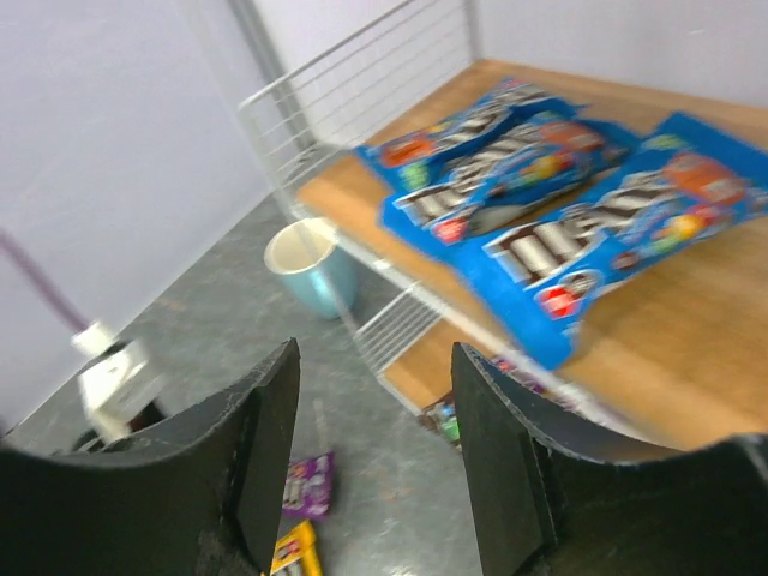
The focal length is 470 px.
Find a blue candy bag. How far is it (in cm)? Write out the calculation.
Location: (694, 180)
Edges: (496, 315), (735, 139)
Size in the image = √((735 - 496)² + (315 - 139)²) = 297 px
Actual size ≈ 13.0 cm
Depth = focal length · actual size / size in the image = 470 · 13.0 / 297 = 20.6 cm
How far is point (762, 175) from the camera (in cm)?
19.4
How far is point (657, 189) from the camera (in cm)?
19.1
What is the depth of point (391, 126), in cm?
33.5
